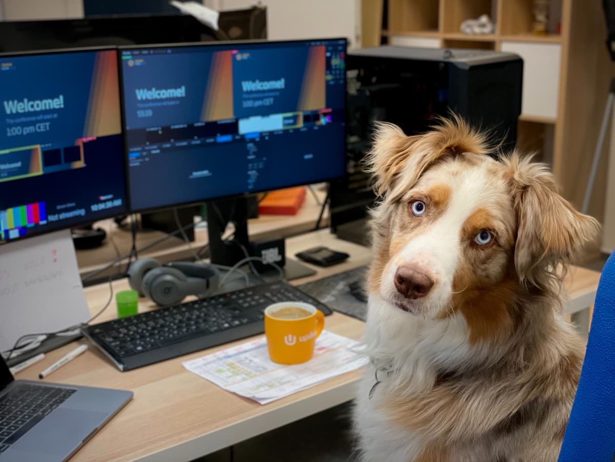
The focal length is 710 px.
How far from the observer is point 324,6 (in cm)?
464

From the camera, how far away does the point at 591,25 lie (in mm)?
3705

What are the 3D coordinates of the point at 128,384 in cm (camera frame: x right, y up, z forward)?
(-35, -30, 138)

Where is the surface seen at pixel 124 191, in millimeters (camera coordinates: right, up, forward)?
(-444, 97, 1725)

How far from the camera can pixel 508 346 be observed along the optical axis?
1195mm

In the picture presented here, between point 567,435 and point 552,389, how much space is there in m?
0.33

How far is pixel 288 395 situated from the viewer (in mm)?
1350

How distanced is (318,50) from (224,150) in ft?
1.26

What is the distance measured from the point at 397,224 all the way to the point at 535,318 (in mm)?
285

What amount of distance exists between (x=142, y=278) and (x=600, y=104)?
10.1 ft

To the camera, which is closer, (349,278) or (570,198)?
(349,278)

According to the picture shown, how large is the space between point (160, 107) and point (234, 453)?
1107mm

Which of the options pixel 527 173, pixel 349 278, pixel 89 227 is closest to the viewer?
pixel 527 173

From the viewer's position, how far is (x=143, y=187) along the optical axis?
5.74 ft

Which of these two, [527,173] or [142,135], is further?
[142,135]

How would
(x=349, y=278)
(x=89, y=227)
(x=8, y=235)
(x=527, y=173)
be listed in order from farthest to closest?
1. (x=89, y=227)
2. (x=349, y=278)
3. (x=8, y=235)
4. (x=527, y=173)

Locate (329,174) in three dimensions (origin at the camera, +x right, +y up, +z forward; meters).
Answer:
(0.06, 0.16, 2.06)

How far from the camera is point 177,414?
1286mm

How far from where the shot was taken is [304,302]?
170 cm

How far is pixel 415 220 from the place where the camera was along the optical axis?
1229 mm

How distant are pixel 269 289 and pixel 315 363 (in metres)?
0.34

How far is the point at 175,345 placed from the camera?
1514 millimetres

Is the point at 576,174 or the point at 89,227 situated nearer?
the point at 89,227
